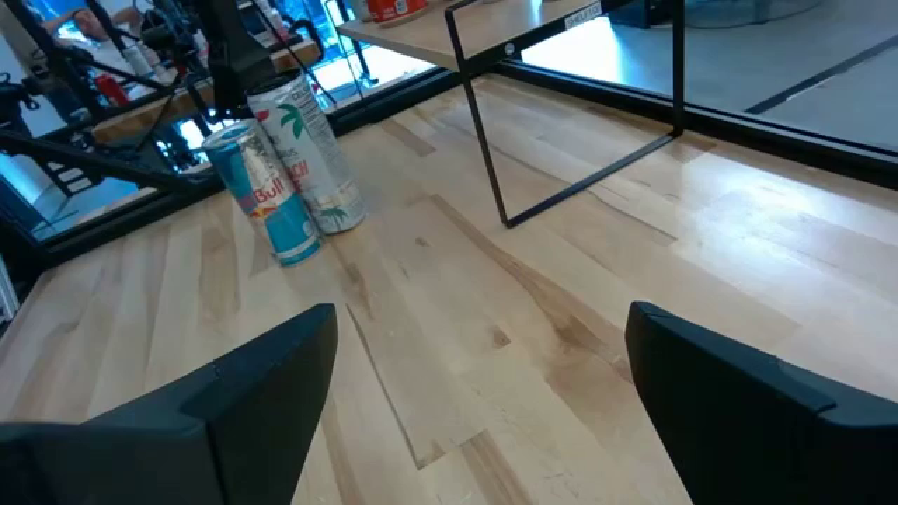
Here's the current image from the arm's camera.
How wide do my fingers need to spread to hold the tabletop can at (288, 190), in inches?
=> The tabletop can at (288, 190): about 2.0 in.
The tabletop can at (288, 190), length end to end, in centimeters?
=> Around 13.8 cm, longest side.
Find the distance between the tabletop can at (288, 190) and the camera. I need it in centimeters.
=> I'd estimate 43.8 cm.
